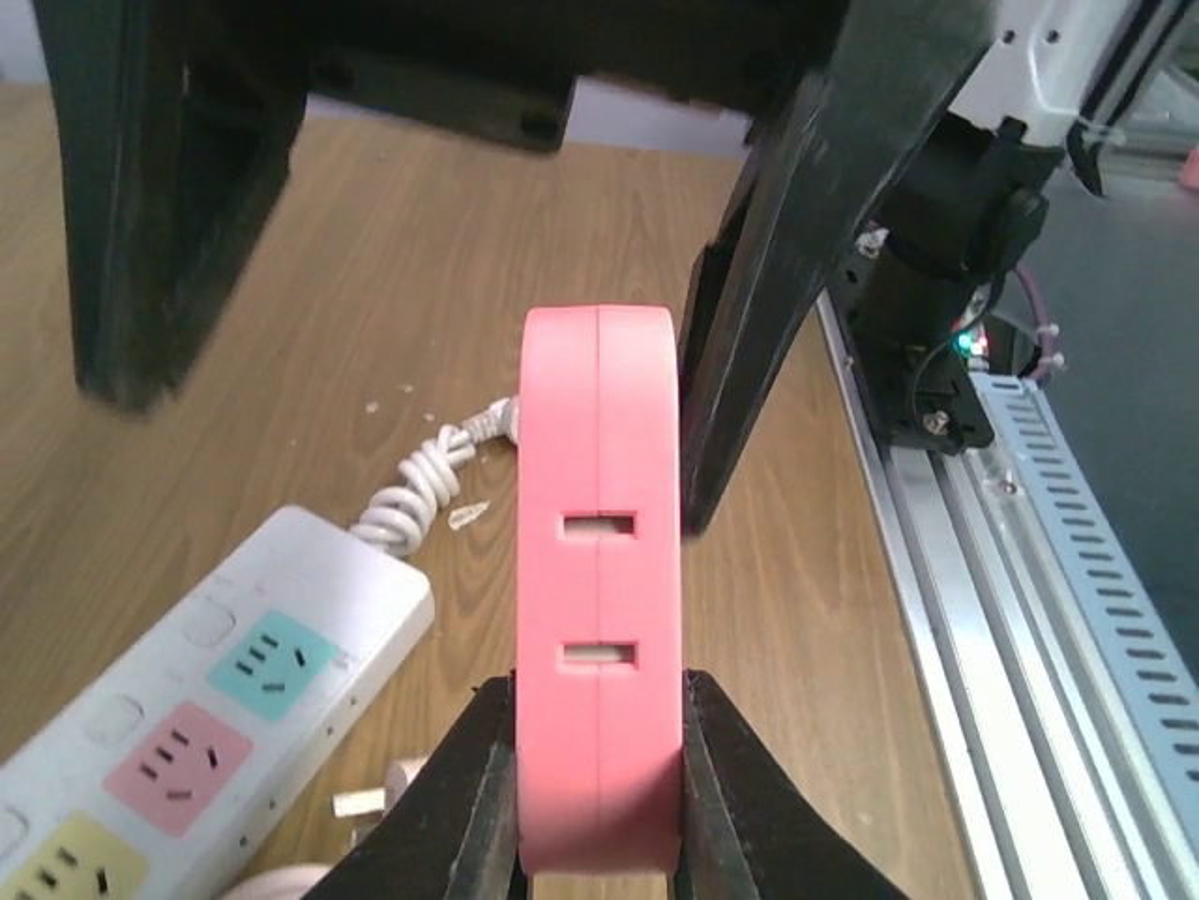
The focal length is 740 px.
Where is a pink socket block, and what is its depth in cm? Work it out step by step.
Pixel: (596, 585)
Edges: (518, 589), (679, 589)
Span in the image = 679 - 518 = 161 px
Real span: about 1.6 cm
Depth = focal length * real span / span in the image = 740 * 1.6 / 161 = 7.4 cm
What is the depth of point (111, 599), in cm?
31.0
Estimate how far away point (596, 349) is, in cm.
7.9
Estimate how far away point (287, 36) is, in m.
0.127
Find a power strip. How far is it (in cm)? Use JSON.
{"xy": [160, 779], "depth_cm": 23.7}
